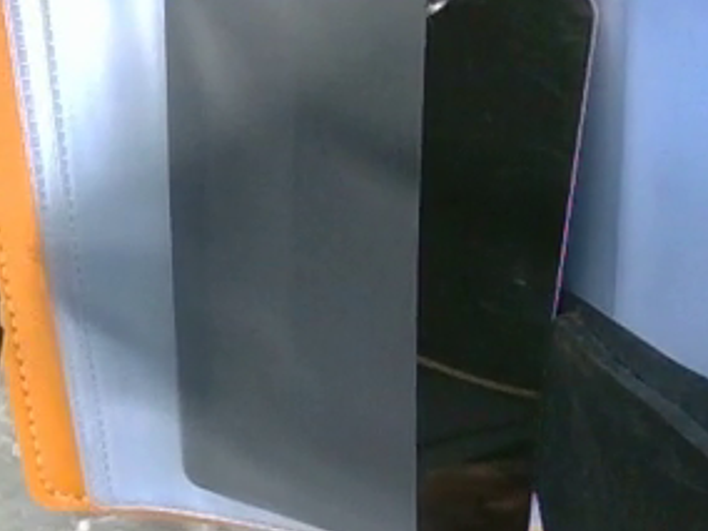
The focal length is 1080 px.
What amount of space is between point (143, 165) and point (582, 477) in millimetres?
71

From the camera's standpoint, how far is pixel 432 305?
0.141m

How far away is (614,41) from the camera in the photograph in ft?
0.427

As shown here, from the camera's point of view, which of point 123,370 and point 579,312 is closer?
point 579,312

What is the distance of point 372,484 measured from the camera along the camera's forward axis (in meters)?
0.157

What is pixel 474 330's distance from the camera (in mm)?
140

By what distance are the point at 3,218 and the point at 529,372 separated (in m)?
0.080

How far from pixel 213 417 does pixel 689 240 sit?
7.2 centimetres

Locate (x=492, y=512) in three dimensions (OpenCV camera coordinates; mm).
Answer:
(18, 33, 152)

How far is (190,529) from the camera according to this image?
0.617ft

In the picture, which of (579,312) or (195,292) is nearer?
(579,312)

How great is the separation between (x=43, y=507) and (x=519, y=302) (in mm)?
100

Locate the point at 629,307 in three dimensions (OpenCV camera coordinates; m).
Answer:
(0.036, 0.005, 0.146)

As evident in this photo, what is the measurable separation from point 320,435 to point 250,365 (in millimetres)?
14

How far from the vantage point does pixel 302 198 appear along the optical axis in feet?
0.461

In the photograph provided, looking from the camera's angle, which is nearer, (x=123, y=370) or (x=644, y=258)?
(x=644, y=258)

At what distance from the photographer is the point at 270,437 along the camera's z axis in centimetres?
16.1

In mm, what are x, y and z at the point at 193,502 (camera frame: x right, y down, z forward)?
(-26, 37, 174)

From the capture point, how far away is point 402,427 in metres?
0.151

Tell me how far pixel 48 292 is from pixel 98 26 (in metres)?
0.045

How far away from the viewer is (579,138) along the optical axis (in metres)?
0.125
